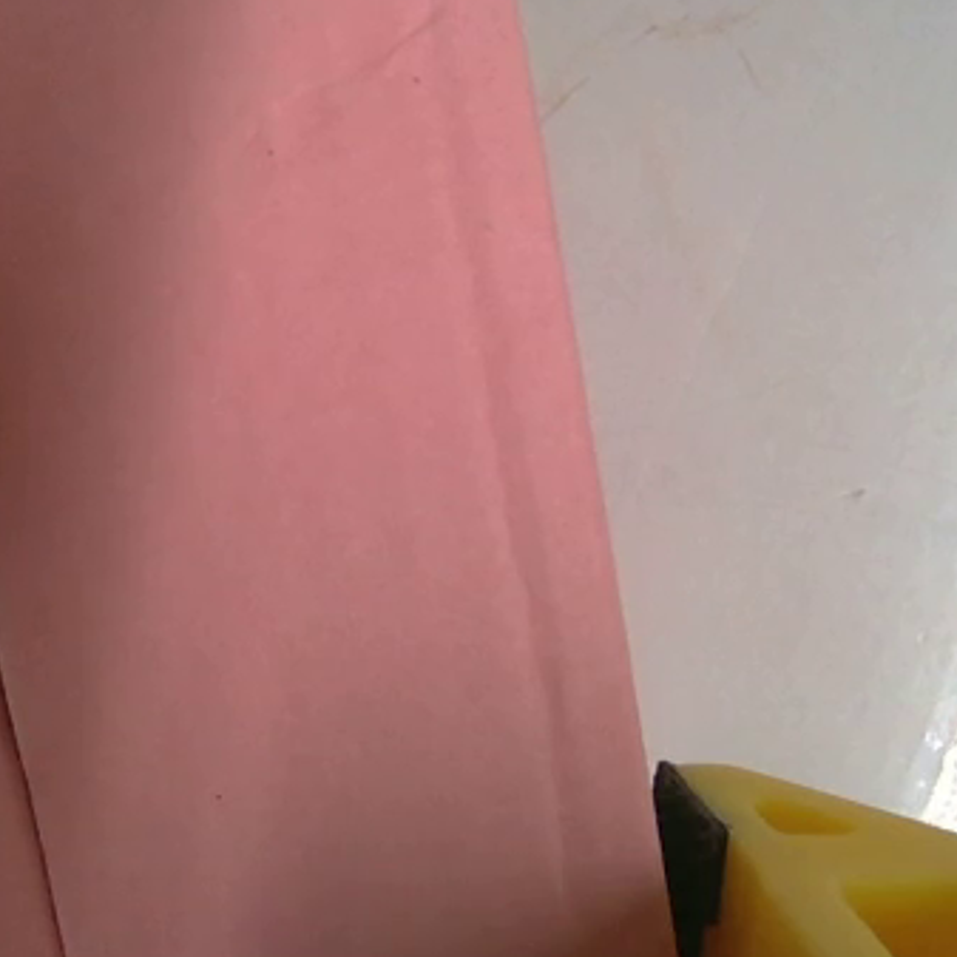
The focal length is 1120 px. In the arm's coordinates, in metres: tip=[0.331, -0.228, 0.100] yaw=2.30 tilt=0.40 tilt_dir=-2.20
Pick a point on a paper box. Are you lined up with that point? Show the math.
Paper box: pixel (231, 438)
Where the gripper would land: (389, 822)
Error right in the image ≈ -0.006 m
Error up in the image ≈ 0.035 m
Image right, in the arm's axes = (cos(yaw), sin(yaw)) = (cos(2.30), sin(2.30)) = (-0.666, 0.746)
Image up, in the arm's axes = (-sin(yaw), cos(yaw)) = (-0.746, -0.666)
Move = error right × image right + error up × image up = -0.006 × (-0.666, 0.746) + 0.035 × (-0.746, -0.666) = (-0.022, -0.028) m
Goal = tip + move = (0.331, -0.228) + (-0.022, -0.028) = (0.309, -0.256) m
Length of the move = √((-0.022)² + (-0.028)²) = 0.036 m
Lined up (within 0.02 m)? 0.036 ≥ 0.02, so no
